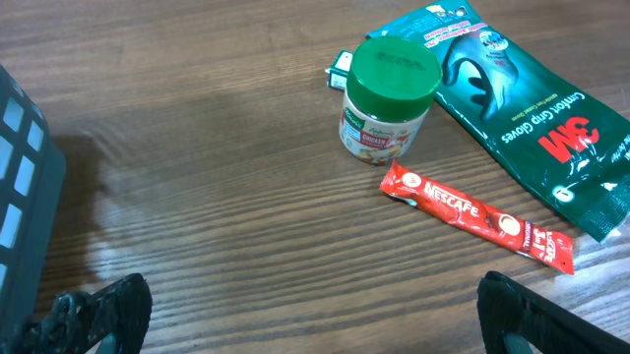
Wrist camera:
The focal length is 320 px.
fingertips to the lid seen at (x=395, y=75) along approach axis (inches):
6.4
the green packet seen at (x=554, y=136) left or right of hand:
right
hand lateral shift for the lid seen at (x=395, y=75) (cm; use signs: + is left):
-5.5
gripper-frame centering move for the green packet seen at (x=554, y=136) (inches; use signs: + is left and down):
(-8.5, 0.8)
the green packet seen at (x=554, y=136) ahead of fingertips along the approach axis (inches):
8.1
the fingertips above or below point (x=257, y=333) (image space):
above
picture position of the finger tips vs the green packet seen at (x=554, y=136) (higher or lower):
lower
